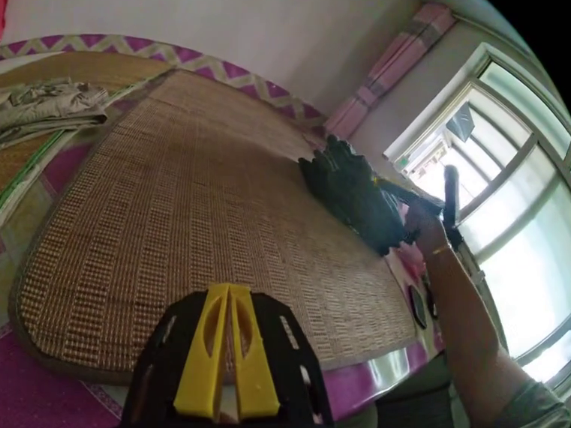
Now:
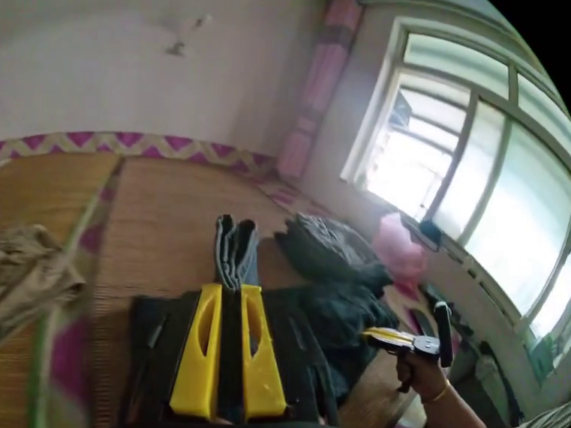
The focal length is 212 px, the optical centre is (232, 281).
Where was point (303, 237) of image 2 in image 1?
[326, 165]
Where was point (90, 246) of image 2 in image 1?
[121, 109]
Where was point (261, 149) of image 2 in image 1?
[314, 103]
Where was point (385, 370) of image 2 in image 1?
[371, 309]
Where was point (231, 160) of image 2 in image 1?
[281, 103]
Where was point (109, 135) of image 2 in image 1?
[168, 47]
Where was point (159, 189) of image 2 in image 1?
[202, 95]
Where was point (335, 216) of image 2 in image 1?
hidden
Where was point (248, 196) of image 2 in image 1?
[286, 132]
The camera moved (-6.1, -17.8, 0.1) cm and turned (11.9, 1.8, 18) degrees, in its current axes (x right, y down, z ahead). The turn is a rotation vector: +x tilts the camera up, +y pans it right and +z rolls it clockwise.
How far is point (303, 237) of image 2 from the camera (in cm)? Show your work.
Same point in image 1: (326, 165)
Lens distortion: too large to triangulate
Estimated depth ≈ 66.7 cm
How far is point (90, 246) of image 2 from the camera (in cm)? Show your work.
Same point in image 1: (121, 109)
Lens distortion: too large to triangulate
Estimated depth ≈ 48.8 cm
